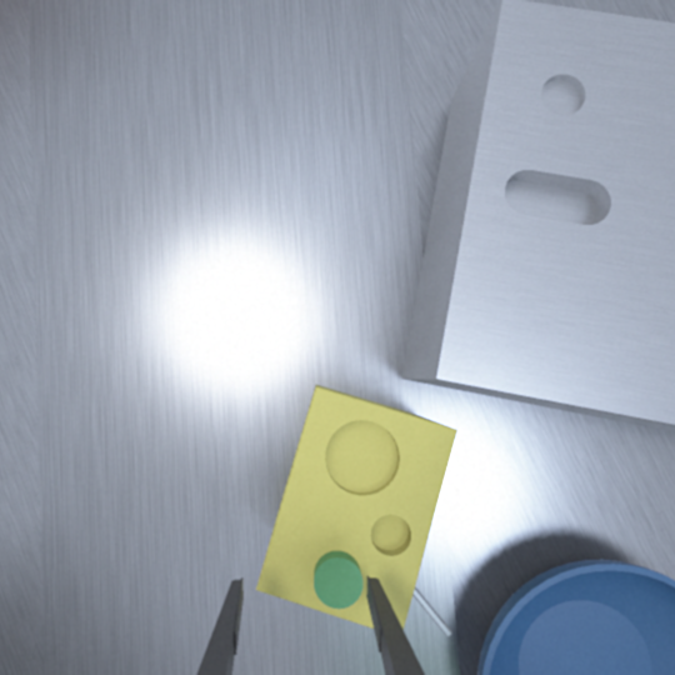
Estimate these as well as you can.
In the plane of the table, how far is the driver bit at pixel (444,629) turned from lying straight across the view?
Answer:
50 degrees
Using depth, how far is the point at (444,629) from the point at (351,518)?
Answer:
11.2 cm
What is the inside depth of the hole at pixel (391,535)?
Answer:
0.6 cm
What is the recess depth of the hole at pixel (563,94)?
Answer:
0.4 cm
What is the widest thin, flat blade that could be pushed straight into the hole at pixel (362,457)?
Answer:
2.7 cm
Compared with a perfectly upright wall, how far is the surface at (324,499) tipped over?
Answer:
90 degrees
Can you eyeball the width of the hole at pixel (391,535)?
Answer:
1.5 cm
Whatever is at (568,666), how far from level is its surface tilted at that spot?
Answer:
0 degrees
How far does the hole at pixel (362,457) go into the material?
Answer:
0.5 cm
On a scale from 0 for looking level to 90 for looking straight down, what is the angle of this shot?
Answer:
85 degrees
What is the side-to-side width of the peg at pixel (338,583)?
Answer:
1.7 cm
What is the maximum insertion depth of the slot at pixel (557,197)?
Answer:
1.0 cm
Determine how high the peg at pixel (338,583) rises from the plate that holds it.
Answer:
0.8 cm
